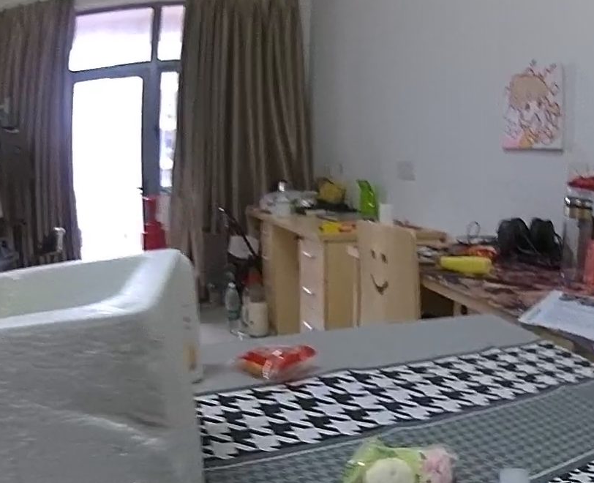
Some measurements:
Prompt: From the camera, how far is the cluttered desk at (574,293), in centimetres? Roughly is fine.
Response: 83 centimetres

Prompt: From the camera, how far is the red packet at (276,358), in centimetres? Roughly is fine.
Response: 46 centimetres

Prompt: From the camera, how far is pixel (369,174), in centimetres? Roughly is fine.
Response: 269 centimetres

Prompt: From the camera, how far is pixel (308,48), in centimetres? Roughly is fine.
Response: 375 centimetres

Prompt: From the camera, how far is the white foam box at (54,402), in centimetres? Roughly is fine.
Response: 15 centimetres

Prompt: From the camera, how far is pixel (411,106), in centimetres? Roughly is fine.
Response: 217 centimetres

